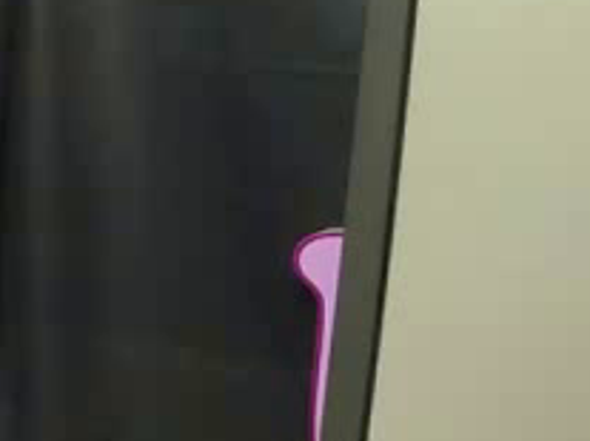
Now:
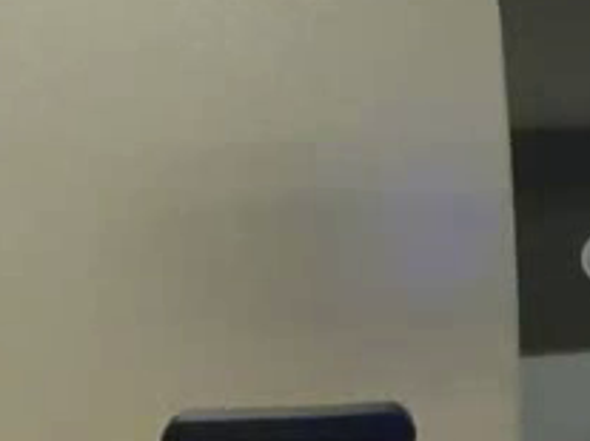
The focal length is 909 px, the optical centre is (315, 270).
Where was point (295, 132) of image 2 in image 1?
out of view
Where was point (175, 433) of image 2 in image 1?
out of view
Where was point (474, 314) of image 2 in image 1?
out of view
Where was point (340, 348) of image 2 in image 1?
out of view
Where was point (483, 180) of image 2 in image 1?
out of view
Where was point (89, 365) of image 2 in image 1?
out of view
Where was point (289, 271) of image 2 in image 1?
out of view
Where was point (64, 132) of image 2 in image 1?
out of view
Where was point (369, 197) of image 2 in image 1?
out of view
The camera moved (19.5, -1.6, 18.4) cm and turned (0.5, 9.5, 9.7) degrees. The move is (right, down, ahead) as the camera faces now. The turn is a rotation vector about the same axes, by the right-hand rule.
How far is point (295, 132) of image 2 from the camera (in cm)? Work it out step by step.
Same point in image 1: out of view, so can't triangulate
Depth by eye ≈ 13.2 cm
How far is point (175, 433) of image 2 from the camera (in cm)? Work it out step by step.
Same point in image 1: out of view, so can't triangulate
Depth by eye ≈ 10.7 cm
